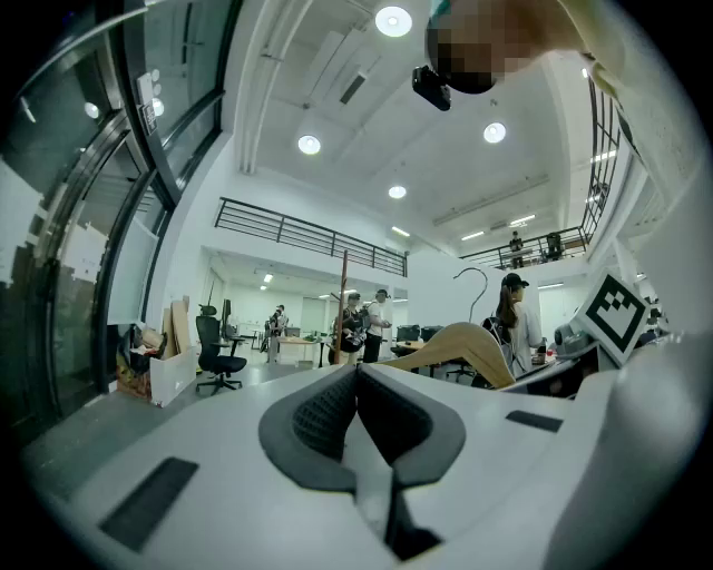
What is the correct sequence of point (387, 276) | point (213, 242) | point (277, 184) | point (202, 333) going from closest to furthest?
point (202, 333)
point (213, 242)
point (277, 184)
point (387, 276)

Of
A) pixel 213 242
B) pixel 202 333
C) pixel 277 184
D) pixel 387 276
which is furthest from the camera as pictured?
pixel 387 276

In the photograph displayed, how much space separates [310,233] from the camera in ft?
15.790

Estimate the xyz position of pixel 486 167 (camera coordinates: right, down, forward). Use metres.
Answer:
(4.014, -3.570, 3.826)

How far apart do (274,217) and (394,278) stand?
4.666m

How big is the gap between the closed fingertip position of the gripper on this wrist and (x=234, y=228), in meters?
4.796

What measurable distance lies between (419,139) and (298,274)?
522.5cm

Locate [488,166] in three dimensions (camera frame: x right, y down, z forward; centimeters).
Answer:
(406.7, -359.1, 377.0)

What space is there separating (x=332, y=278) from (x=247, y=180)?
153.93 inches

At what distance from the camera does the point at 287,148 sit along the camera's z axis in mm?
3765

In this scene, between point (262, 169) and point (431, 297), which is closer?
point (262, 169)

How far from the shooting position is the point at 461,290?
490.0 cm

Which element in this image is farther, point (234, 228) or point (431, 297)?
point (431, 297)

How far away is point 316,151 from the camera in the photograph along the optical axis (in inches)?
144.25

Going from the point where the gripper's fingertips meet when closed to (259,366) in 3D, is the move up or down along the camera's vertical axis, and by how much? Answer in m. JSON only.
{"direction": "down", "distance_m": 2.015}

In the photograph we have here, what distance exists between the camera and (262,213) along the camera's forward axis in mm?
4033

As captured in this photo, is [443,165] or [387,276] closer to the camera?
[443,165]

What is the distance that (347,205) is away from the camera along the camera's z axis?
5783 mm

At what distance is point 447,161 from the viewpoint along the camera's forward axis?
13.291 ft

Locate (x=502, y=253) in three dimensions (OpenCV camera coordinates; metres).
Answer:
(5.827, -1.180, 5.410)

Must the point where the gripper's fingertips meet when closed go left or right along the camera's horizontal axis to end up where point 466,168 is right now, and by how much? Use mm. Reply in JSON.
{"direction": "right", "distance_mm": 3407}

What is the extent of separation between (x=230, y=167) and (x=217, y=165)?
2.939ft

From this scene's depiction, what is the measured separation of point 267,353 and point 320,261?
10.705 ft

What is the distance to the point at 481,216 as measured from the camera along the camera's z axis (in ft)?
18.670

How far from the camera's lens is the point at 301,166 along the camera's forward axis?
4.405 meters

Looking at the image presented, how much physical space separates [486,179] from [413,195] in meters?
2.556

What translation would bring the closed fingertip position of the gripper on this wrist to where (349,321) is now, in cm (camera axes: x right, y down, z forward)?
(-11.3, 53.8, 244.7)
